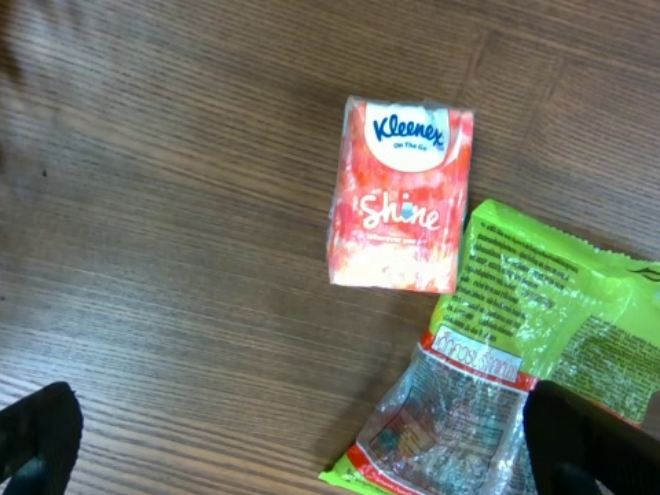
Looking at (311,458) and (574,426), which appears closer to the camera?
(574,426)

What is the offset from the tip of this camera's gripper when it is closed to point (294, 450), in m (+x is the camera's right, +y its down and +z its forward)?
(-0.012, 0.074, 0.142)

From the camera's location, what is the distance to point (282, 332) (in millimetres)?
220

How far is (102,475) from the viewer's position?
23.1cm

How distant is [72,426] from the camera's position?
9.0cm

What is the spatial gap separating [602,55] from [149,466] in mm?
298

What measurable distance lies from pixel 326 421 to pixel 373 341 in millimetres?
51

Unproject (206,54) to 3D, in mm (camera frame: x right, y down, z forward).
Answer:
(-53, -83, 189)

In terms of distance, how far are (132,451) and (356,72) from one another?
0.221 metres

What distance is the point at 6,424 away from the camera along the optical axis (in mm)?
71

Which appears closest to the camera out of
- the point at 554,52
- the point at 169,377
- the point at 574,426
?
the point at 574,426

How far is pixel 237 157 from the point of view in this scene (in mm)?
199

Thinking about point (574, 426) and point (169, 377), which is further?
point (169, 377)

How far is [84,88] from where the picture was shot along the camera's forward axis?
0.615ft

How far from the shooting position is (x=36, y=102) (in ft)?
0.614

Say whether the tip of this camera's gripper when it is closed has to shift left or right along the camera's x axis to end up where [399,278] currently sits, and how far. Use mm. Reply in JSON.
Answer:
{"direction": "right", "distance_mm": 35}

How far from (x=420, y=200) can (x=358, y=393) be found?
0.364 feet

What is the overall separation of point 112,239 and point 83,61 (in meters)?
0.079

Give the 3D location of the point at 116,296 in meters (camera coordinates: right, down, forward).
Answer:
(-0.103, 0.024, 0.209)

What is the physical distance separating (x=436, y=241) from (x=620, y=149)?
0.350ft

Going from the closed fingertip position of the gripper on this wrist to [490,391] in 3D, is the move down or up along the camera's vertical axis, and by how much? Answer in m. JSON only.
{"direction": "down", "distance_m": 0.032}

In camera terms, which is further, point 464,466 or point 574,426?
point 464,466

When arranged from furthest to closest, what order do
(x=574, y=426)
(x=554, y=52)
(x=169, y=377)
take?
(x=169, y=377), (x=554, y=52), (x=574, y=426)

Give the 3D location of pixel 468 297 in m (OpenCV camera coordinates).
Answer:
(0.061, 0.022, 0.203)

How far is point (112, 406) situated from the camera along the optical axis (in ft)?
0.730

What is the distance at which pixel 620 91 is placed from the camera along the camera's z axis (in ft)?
0.678

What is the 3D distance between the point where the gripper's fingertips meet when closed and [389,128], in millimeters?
113
